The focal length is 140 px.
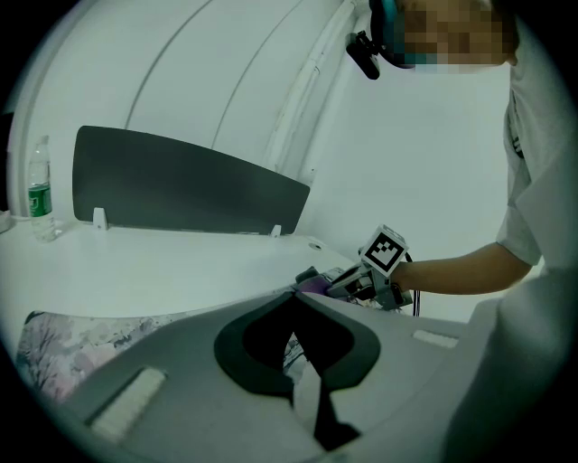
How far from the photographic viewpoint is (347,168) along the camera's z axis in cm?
64.8

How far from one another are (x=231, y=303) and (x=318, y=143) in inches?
27.19

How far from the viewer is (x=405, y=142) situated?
0.463 metres

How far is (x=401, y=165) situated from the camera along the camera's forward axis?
19.23 inches

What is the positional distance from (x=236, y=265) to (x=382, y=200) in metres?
0.648

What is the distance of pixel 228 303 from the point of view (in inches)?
8.40

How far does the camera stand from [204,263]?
280mm

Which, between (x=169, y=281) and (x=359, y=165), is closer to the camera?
(x=169, y=281)

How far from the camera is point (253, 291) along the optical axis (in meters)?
0.263

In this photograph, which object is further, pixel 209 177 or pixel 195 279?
pixel 209 177

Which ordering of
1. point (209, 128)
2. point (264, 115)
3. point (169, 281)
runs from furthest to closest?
1. point (264, 115)
2. point (209, 128)
3. point (169, 281)

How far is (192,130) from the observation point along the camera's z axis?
0.330 m

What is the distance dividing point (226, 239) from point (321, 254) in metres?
0.391

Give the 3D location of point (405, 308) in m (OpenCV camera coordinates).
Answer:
(0.409, 0.287, 0.355)

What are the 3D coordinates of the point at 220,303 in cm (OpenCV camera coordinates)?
(-12.3, 13.2, 20.6)

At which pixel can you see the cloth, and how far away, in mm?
(311,284), 301 mm

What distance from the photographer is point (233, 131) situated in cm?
41.5

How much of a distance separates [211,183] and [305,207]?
0.553 meters
